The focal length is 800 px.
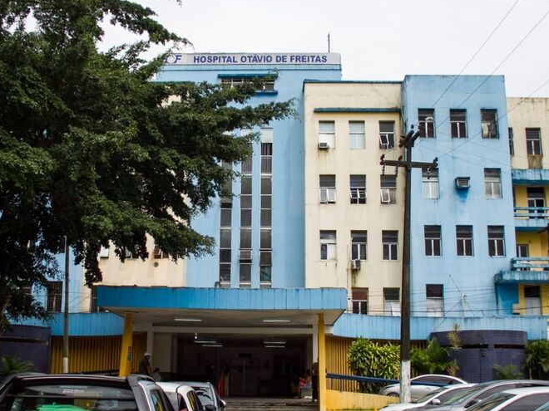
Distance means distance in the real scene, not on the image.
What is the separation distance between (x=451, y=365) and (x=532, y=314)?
760 cm

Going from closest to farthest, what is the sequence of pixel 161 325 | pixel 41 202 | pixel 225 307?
pixel 41 202 < pixel 225 307 < pixel 161 325

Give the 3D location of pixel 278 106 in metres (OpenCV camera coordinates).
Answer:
(0.09, -2.45, 19.80)

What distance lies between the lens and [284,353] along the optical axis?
3829cm

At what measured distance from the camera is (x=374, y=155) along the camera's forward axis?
4034 cm

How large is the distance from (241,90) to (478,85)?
75.3 feet

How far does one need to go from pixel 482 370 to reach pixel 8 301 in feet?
65.6

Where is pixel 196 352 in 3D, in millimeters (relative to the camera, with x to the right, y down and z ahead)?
(-3737, 7066, 38260)

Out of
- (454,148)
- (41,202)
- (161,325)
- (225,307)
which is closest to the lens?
(41,202)

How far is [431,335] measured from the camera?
116ft

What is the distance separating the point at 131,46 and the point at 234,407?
47.1 ft

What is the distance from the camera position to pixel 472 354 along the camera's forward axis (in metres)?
33.0

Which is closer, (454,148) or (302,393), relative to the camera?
(302,393)

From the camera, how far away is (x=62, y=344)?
3388 cm

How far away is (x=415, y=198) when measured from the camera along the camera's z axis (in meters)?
39.4

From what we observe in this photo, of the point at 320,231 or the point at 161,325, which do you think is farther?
the point at 320,231

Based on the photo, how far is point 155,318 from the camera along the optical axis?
28813 mm

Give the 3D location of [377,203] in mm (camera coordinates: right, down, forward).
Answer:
(5089, -83, 39900)

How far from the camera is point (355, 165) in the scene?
40.2 metres

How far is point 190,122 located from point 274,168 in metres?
22.9

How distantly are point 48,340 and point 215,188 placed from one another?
1605 centimetres

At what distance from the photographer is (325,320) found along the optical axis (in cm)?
2874

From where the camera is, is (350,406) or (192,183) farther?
(350,406)
